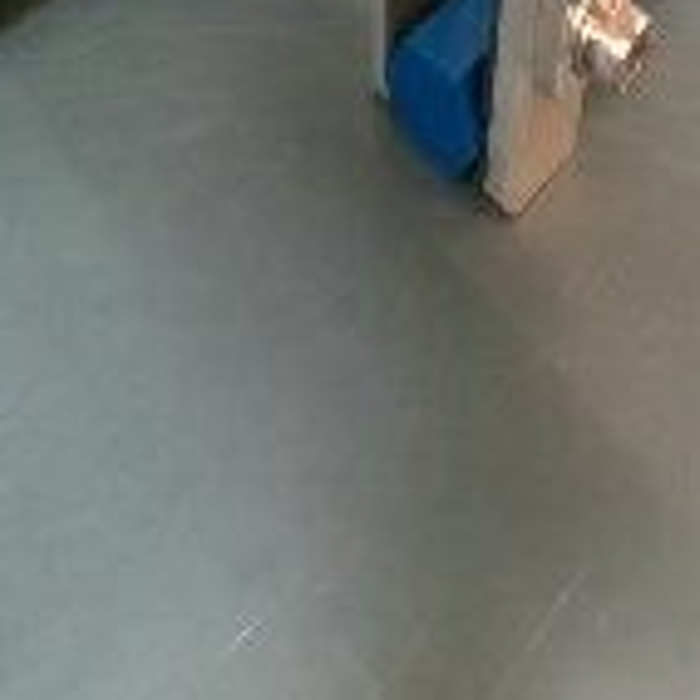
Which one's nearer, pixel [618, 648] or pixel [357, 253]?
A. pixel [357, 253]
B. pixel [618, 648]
B
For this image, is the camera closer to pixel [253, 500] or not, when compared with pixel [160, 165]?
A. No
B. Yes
B
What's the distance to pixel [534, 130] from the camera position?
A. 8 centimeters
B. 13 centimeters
B
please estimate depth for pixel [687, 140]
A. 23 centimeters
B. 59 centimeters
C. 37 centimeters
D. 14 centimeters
D
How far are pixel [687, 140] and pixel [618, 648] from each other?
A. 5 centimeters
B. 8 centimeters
B
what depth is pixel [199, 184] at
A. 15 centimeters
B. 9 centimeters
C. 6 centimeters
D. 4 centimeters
A
